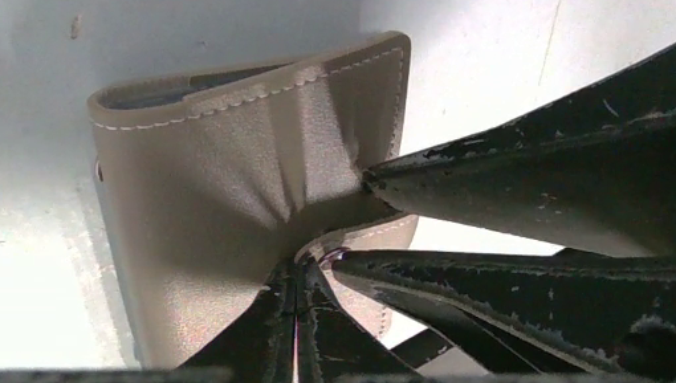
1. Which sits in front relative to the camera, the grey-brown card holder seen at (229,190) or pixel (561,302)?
Pixel (561,302).
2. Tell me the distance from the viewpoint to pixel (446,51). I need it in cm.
Approx. 15.9 cm.
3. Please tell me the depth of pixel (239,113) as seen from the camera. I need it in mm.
Approx. 118 mm.
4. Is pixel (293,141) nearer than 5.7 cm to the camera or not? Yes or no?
No.
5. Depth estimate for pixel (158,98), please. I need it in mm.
Approx. 114 mm.
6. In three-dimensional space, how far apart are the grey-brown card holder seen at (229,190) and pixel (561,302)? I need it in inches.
Approx. 2.8 in.
